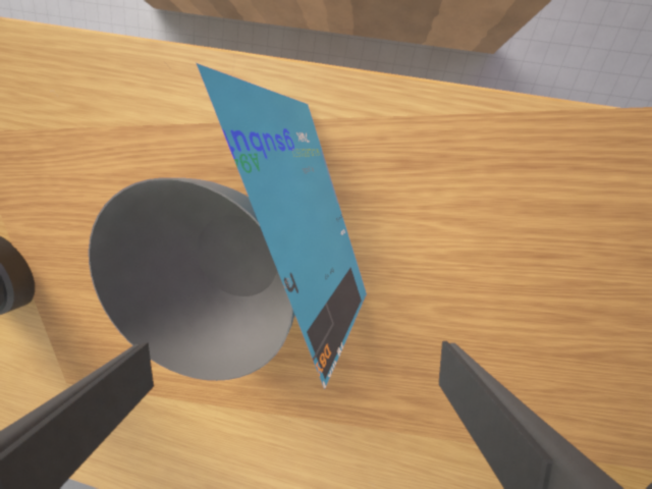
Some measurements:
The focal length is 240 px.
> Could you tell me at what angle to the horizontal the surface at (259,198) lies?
76 degrees
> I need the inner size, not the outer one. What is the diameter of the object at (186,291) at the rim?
5 in
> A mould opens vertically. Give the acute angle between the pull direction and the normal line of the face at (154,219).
62 degrees
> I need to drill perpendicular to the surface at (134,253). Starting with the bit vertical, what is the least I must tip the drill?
70 degrees
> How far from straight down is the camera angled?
19 degrees
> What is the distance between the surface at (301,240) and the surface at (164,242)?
5 in
